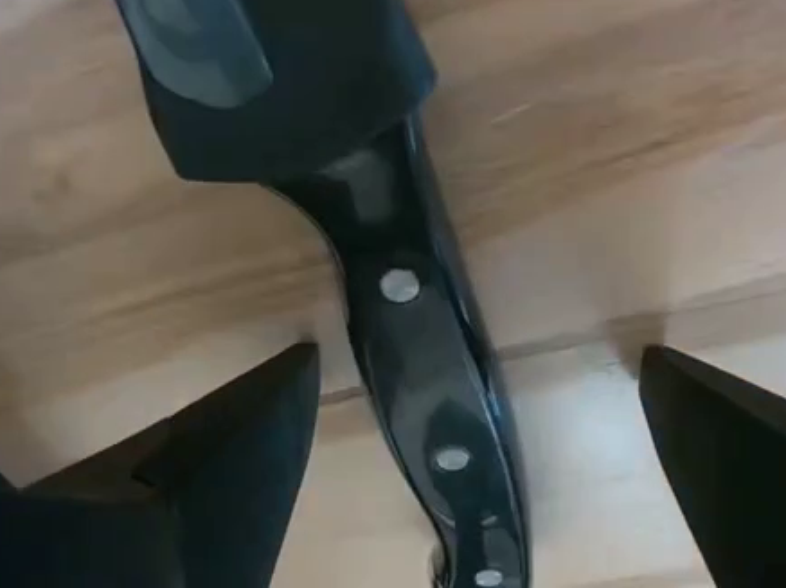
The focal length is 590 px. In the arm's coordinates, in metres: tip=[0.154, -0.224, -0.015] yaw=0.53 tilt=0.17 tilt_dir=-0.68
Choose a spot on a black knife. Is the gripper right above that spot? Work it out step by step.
Black knife: at (425, 389)
Where the gripper would land: (491, 371)
Error right in the image ≈ -0.013 m
Error up in the image ≈ 0.000 m
Image right, in the arm's axes = (cos(yaw), sin(yaw)) = (cos(0.53), sin(0.53)) = (0.863, 0.506)
Image up, in the arm's axes = (-sin(yaw), cos(yaw)) = (-0.506, 0.863)
Move = error right × image right + error up × image up = -0.013 × (0.863, 0.506) + 0.000 × (-0.506, 0.863) = (-0.011, -0.007) m
New position = tip + move = (0.154, -0.224) + (-0.011, -0.007) = (0.143, -0.231) m
Distance to move = √((-0.011)² + (-0.007)²) = 0.013 m
Lined up (within 0.02 m)? 0.013 < 0.02, so yes
